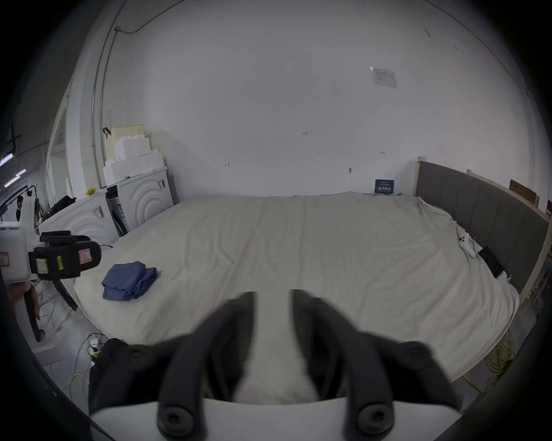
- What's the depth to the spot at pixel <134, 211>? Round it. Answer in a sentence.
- Seen from the camera, the spot at pixel <134, 211> lies at a depth of 0.94m.
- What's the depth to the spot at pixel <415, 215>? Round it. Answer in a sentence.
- Seen from the camera, the spot at pixel <415, 215> lies at a depth of 0.71m.
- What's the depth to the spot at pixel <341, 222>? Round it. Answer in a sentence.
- Seen from the camera, the spot at pixel <341, 222> lies at a depth of 0.75m.
